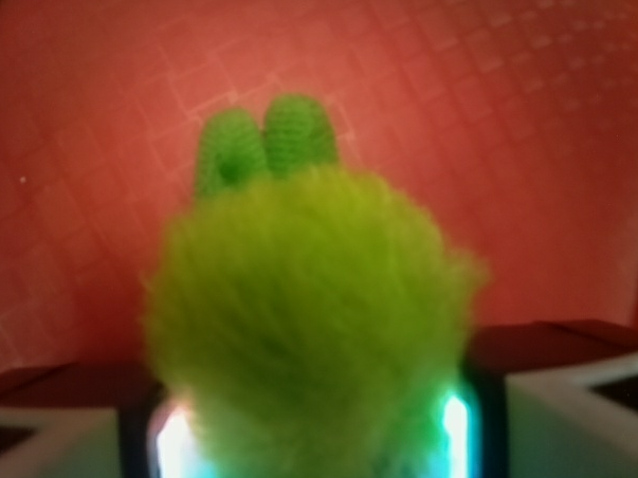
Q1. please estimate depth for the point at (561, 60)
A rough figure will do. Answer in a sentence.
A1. Measured from the camera, the point at (561, 60) is 9 cm away.

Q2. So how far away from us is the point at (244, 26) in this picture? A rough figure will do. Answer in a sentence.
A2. Along the camera's viewing axis, the point at (244, 26) is 7 cm out.

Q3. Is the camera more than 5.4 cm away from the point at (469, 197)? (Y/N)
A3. Y

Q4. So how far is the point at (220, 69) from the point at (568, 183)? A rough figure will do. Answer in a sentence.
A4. The distance of the point at (220, 69) from the point at (568, 183) is about 9 cm.

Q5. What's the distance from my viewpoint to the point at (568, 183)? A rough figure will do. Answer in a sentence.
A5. The distance between the lens and the point at (568, 183) is 9 cm.

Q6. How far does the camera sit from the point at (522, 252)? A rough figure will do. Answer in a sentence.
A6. The point at (522, 252) sits 9 cm from the camera.

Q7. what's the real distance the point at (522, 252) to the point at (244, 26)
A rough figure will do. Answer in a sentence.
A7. A string stretched from the point at (522, 252) to the point at (244, 26) would measure 8 cm.

